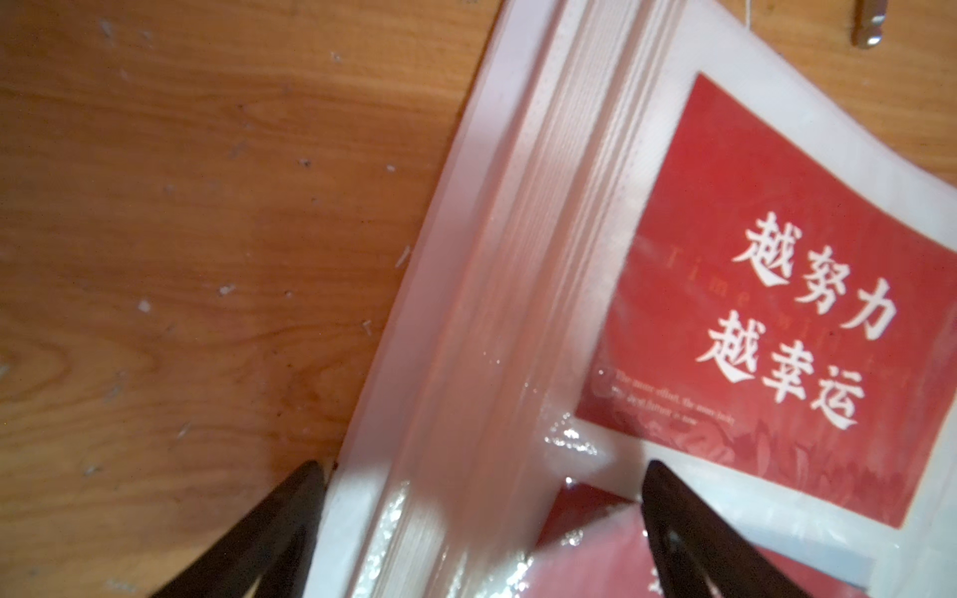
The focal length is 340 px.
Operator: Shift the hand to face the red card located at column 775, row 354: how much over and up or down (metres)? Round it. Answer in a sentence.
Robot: In the wrist camera view, aligning the jaws with the red card located at column 775, row 354 takes a move of 0.10m right and 0.02m up.
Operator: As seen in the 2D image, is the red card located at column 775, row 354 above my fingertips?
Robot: Yes.
